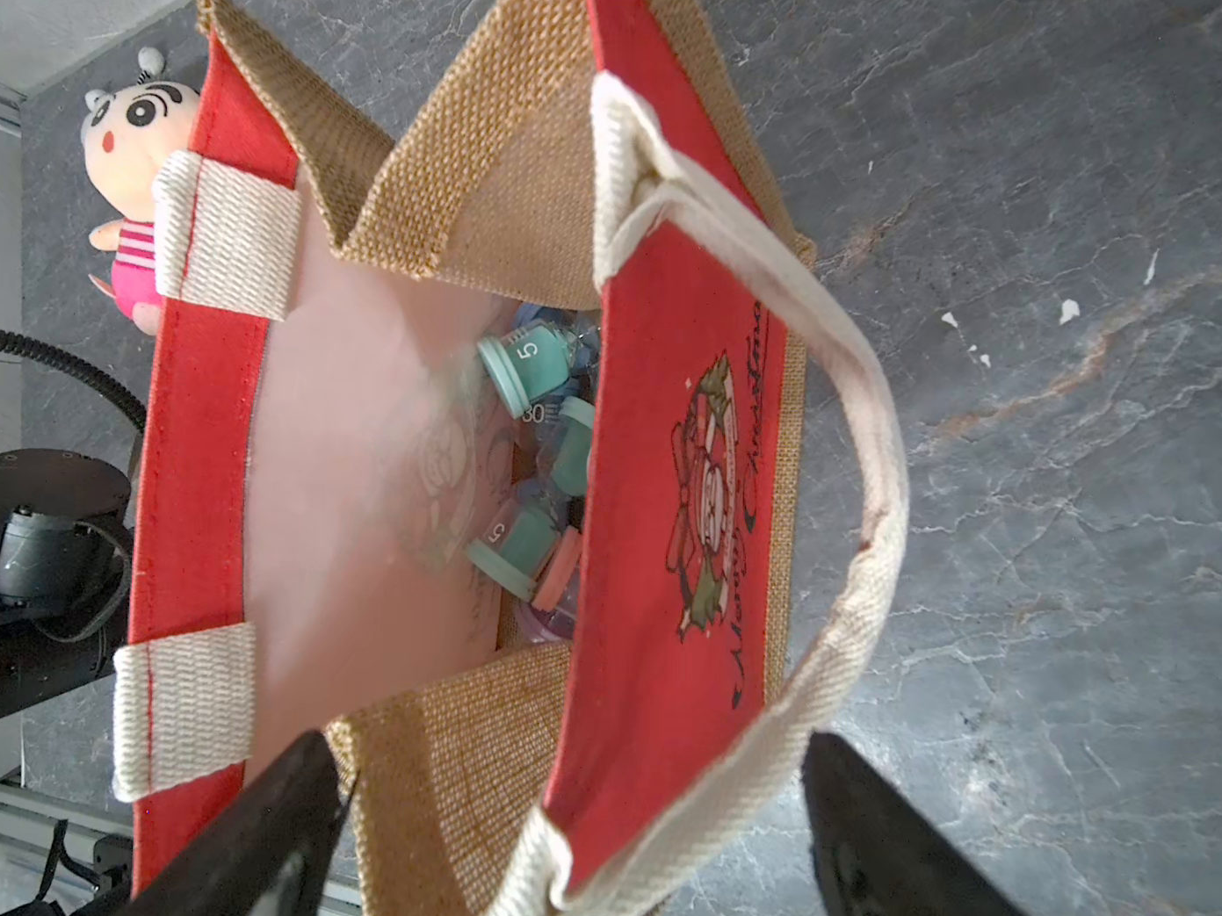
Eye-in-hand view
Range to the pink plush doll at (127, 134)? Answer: 43.3 cm
